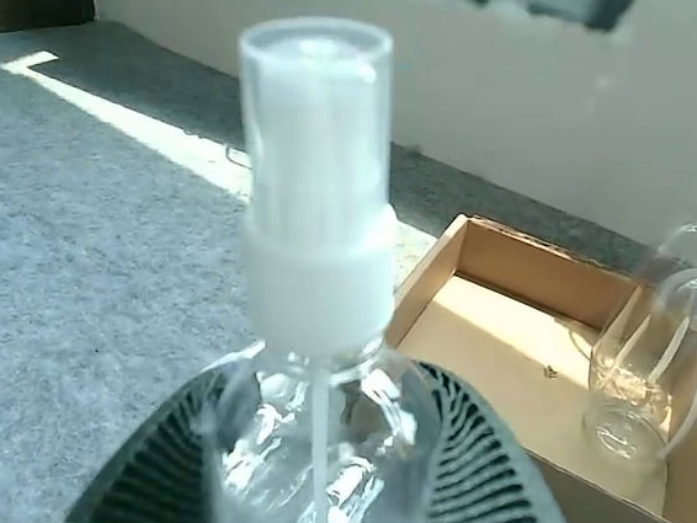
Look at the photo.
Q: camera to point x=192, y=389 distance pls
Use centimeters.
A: I'd say 10.1 cm.
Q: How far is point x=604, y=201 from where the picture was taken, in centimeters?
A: Its depth is about 43.6 cm.
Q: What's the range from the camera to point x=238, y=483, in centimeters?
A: Depth: 9.5 cm.
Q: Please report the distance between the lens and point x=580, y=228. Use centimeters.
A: That's 43.8 cm.
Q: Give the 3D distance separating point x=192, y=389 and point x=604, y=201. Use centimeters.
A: 41.2 cm or so.
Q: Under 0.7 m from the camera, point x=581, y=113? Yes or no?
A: yes
